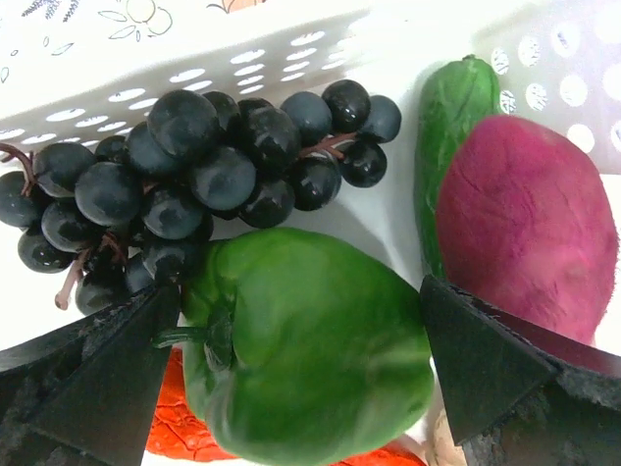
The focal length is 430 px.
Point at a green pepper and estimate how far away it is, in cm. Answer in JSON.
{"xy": [313, 338], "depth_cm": 11.7}
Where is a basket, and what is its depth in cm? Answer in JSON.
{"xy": [176, 74], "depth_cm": 10.0}
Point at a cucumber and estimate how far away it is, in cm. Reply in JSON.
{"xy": [450, 113], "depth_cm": 15.2}
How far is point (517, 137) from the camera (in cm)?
12.9
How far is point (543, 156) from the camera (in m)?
0.123
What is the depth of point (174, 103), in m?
0.105
